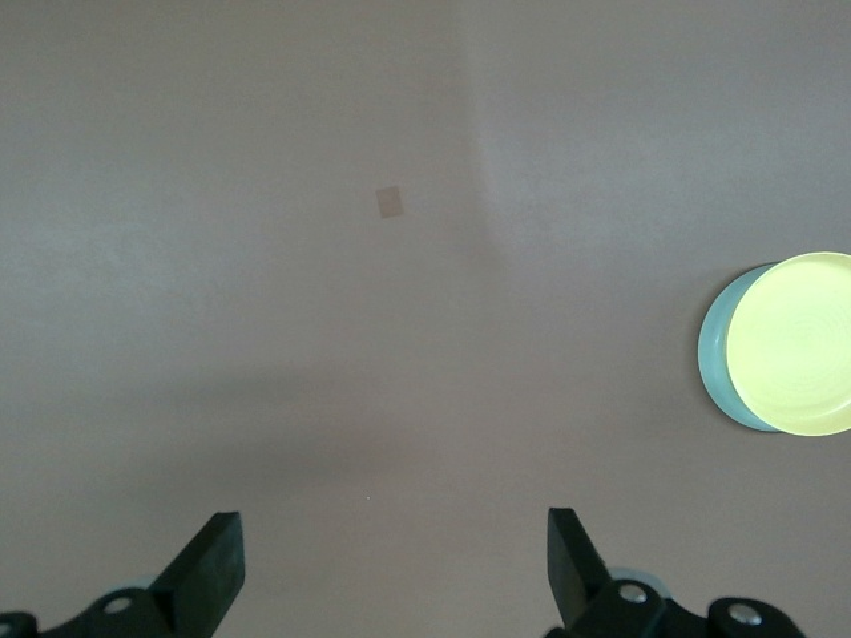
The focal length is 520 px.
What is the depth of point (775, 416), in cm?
53.2
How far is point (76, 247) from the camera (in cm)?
54.1
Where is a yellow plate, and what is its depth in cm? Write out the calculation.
Location: (790, 324)
Edges: (788, 259), (788, 431)
Size in pixels = 431 - 259 = 172 px
Physical size ≈ 17.7 cm
Distance from the camera = focal length × physical size / size in pixels = 520 × 17.7 / 172 = 53.5 cm
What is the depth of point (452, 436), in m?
0.56
